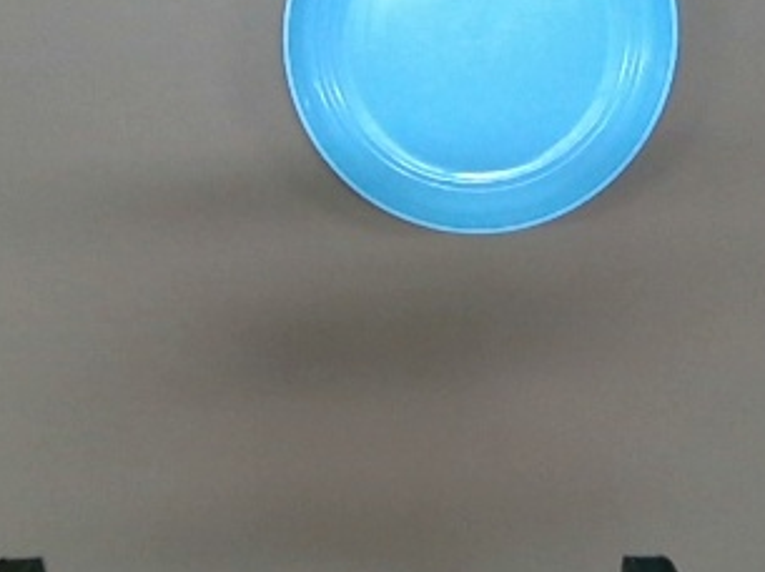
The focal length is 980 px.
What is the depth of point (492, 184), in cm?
52.0
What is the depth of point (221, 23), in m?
0.509
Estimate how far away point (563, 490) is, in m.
0.573
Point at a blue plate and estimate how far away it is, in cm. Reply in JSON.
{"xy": [482, 1], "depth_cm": 50.1}
